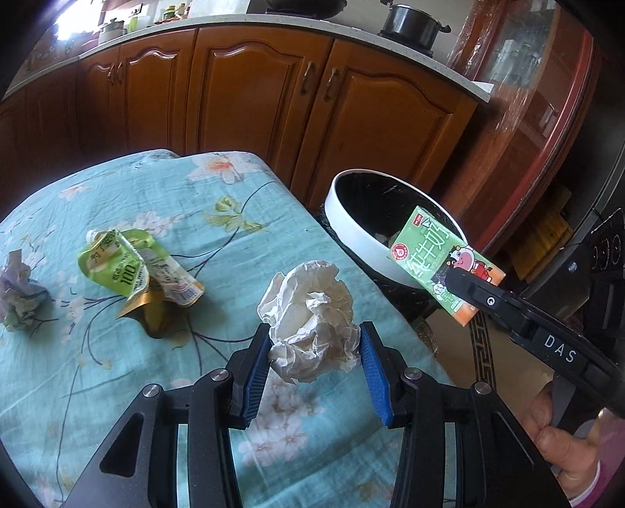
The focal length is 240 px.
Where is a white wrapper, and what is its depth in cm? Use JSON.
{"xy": [307, 306], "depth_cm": 10.3}
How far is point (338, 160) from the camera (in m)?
0.712
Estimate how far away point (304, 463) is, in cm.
10.6
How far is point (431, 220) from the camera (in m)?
0.155
